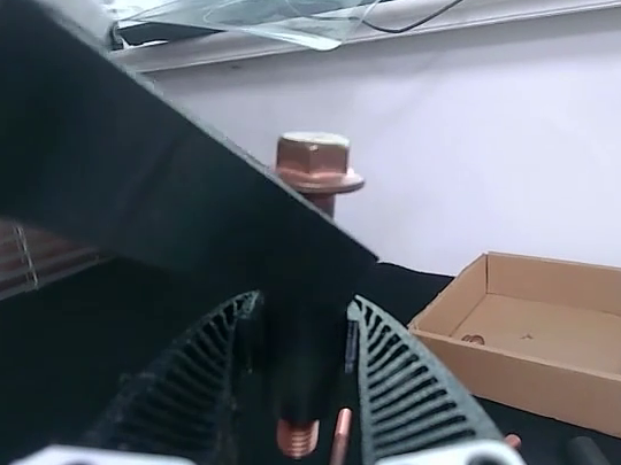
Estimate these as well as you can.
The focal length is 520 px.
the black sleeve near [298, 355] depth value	120mm
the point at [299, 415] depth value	127mm
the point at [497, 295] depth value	465mm
